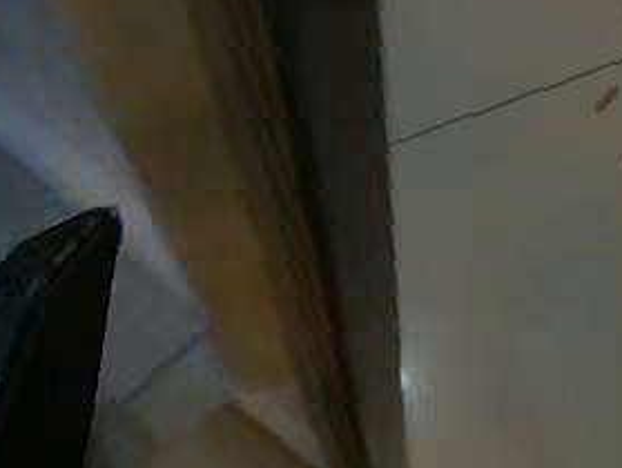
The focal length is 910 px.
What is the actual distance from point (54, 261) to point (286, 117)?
21.8cm

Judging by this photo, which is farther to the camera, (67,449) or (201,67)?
(201,67)

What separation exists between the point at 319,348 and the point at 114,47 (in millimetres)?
227

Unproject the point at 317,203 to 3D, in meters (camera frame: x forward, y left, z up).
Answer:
(0.353, -0.003, 0.012)

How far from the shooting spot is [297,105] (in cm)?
30.0

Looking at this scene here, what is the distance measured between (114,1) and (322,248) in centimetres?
14.9

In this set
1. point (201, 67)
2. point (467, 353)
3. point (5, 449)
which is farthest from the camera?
point (467, 353)

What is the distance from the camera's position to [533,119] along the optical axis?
1059mm

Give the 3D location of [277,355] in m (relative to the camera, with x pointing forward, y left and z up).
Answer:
(0.491, 0.018, -0.064)

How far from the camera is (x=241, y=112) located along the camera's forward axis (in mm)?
306

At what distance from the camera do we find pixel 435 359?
928 millimetres

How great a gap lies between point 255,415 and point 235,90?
2.199ft

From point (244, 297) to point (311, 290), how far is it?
37 mm

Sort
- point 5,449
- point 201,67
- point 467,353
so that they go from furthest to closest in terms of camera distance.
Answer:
1. point 467,353
2. point 201,67
3. point 5,449

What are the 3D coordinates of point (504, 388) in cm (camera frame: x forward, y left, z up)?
(90.5, -19.1, -15.1)

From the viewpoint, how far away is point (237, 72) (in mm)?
288

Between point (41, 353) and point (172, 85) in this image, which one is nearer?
point (41, 353)

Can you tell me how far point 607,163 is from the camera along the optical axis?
39.93 inches

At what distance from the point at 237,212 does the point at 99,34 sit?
0.341 ft

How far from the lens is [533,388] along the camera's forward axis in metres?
0.901

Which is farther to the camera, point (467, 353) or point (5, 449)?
point (467, 353)

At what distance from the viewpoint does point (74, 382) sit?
95mm

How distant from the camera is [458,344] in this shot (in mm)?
932
